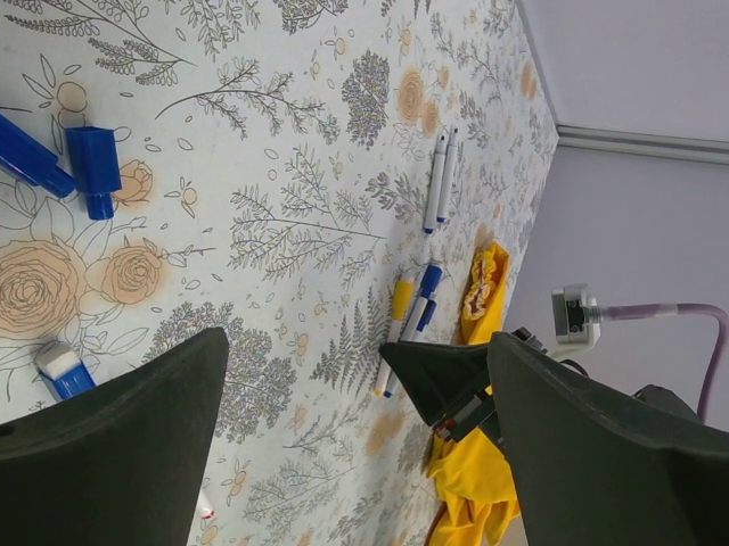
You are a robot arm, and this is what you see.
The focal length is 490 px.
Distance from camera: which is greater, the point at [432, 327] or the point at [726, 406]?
point at [726, 406]

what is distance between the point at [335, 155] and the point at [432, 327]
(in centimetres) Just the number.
28

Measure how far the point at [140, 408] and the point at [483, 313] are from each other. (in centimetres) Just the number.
54

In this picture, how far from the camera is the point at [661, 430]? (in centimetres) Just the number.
7

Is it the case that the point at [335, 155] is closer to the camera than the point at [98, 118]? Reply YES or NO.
NO

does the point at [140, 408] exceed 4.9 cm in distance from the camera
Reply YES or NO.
YES

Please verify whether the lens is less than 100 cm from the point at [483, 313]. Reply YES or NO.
YES

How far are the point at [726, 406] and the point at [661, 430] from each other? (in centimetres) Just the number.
79

